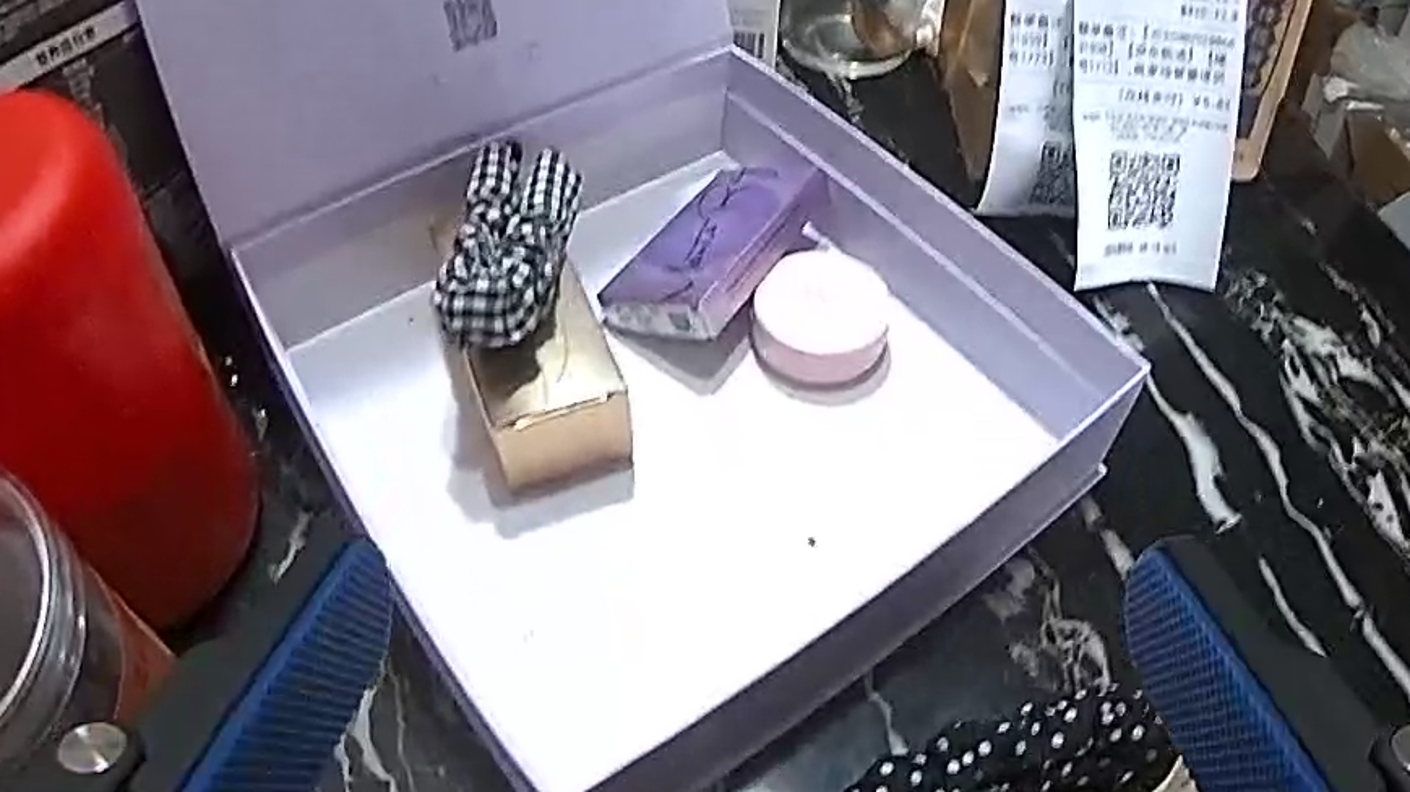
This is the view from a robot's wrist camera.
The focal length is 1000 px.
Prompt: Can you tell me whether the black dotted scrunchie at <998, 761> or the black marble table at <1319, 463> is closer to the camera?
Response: The black dotted scrunchie.

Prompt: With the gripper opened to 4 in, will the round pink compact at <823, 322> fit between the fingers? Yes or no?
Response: Yes.

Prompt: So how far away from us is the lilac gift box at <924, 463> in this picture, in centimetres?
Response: Roughly 33.1 cm.

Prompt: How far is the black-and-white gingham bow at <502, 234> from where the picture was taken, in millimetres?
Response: Roughly 315 mm.

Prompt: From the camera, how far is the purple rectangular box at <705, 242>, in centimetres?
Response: Roughly 36.3 cm.

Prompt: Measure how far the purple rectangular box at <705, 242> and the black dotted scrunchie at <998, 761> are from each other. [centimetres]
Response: Roughly 20.6 cm.

